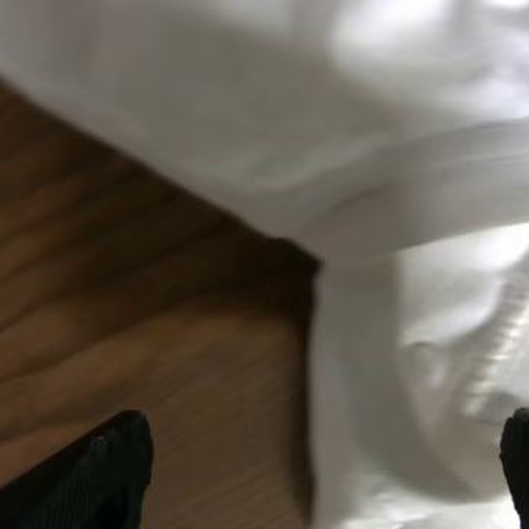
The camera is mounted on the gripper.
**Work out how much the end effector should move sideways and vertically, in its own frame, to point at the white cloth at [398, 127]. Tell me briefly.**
It's 1.6 centimeters to the right and 5.4 centimeters up.

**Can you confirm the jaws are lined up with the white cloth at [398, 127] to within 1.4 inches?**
no

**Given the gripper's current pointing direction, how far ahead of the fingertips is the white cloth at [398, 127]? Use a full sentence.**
The approach-axis offset between the TCP and the white cloth at [398, 127] is 3.5 centimeters.

